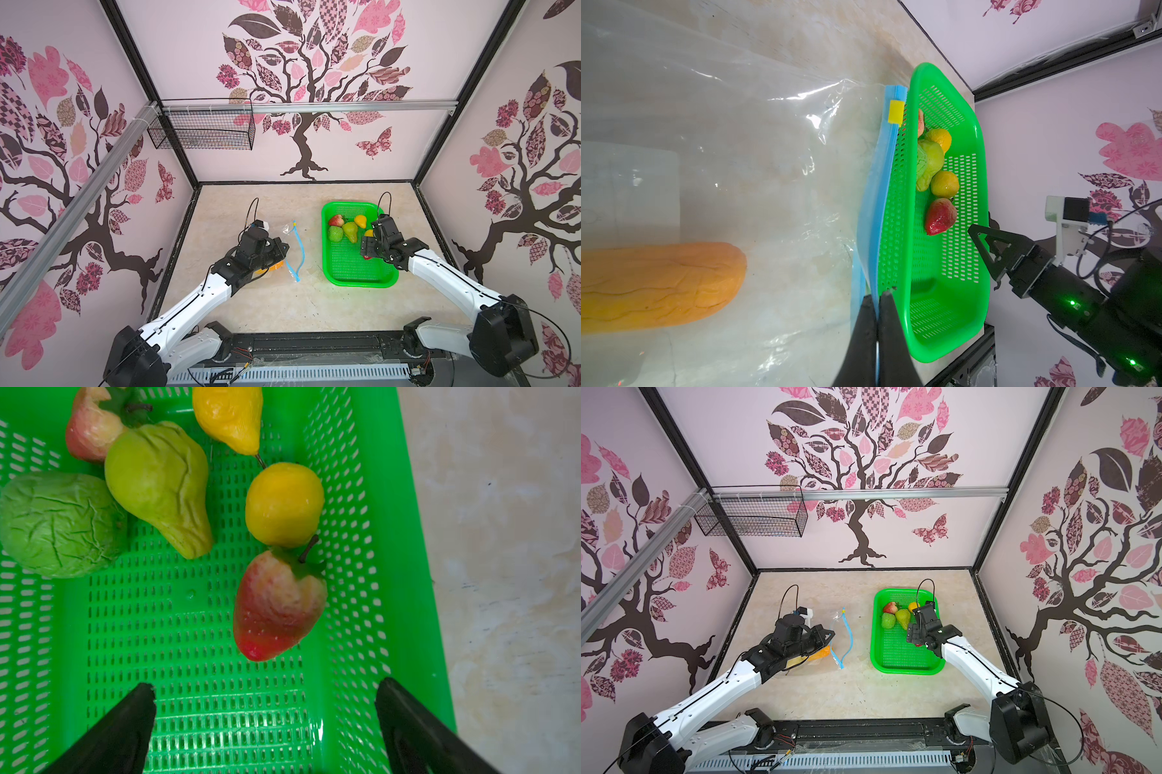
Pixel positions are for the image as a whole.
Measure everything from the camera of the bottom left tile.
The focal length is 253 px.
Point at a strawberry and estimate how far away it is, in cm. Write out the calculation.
Pixel: (276, 605)
Edges: (234, 612), (326, 589)
Size in the image = √((326 − 234)² + (612 − 589)²) = 95 px
Real size ≈ 6.1 cm
Depth = focal length × real size ÷ size in the image = 253 × 6.1 ÷ 95 = 16.2 cm
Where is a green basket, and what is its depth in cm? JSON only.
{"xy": [397, 531], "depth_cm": 11.1}
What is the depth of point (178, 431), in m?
0.168
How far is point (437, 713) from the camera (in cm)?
9.8
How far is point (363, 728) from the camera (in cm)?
14.3
